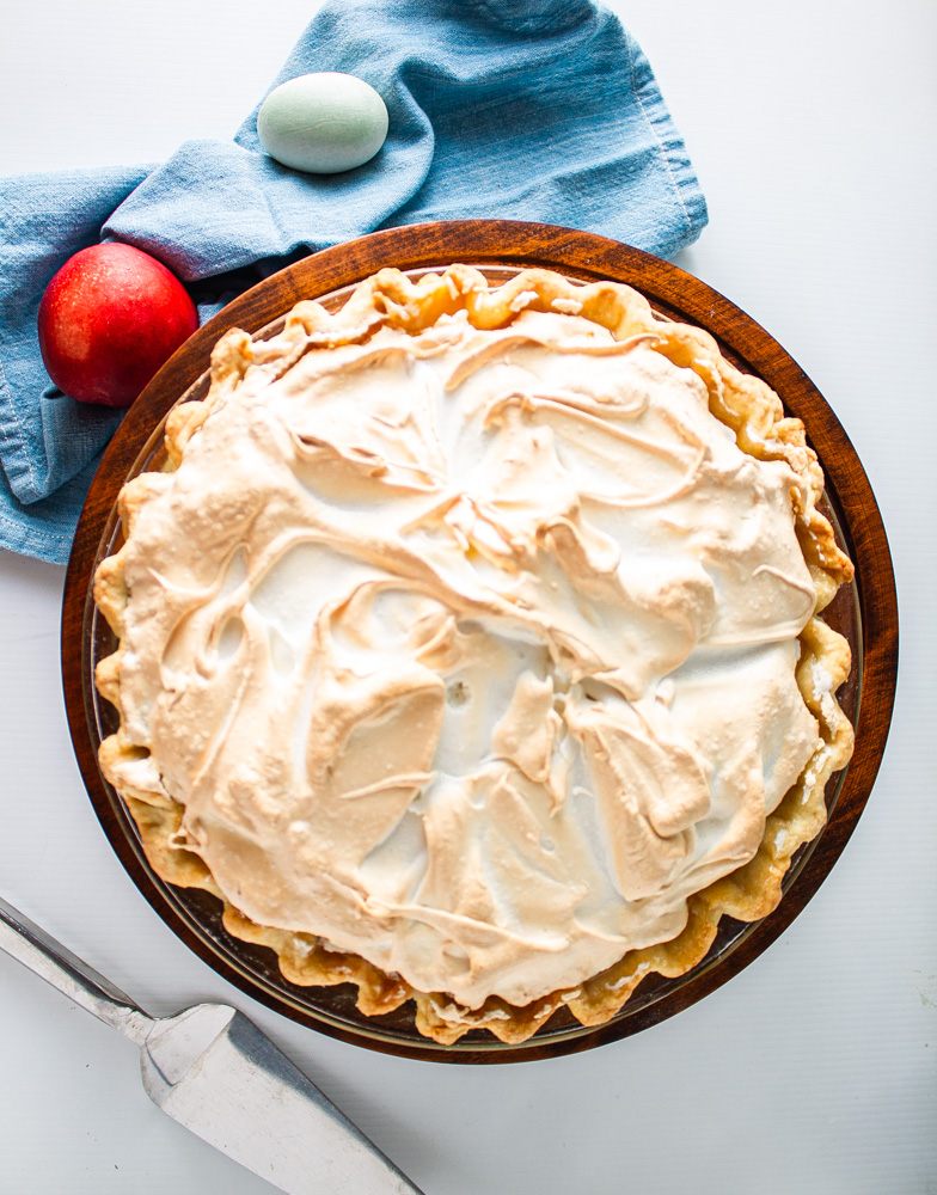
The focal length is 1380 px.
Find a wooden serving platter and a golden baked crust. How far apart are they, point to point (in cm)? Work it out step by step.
Wooden serving platter: pixel (845, 614), depth ≈ 55.4 cm
Golden baked crust: pixel (812, 678), depth ≈ 50.8 cm
Difference across the image ≈ 3.4 cm
Depth difference = 55.4 − 50.8 = 4.6 cm
Straight-line distance = √(difference across the image² + depth difference²) = √(3.4² + 4.6²) = 5.7 cm
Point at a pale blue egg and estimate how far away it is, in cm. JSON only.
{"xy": [323, 122], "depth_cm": 56.5}
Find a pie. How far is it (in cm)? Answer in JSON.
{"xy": [477, 648], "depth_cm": 45.2}
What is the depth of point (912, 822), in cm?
61.8
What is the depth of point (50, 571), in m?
0.584
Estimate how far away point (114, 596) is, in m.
0.494
